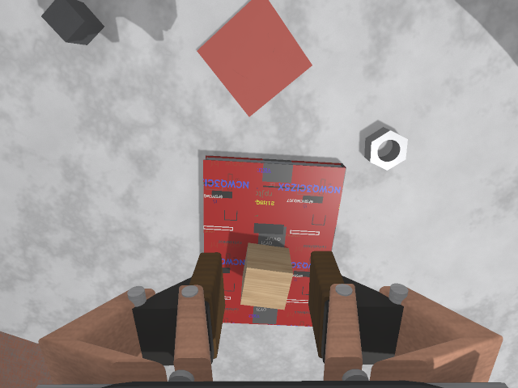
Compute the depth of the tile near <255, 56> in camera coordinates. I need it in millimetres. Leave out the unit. 311
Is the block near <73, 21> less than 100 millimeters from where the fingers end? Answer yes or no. No
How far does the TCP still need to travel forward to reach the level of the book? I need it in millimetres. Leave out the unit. 236
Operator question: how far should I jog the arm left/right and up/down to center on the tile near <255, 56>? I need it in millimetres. 9 left, 85 up
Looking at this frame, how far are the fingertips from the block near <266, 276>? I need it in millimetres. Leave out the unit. 231
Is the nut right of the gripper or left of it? right
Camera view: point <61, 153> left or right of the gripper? left
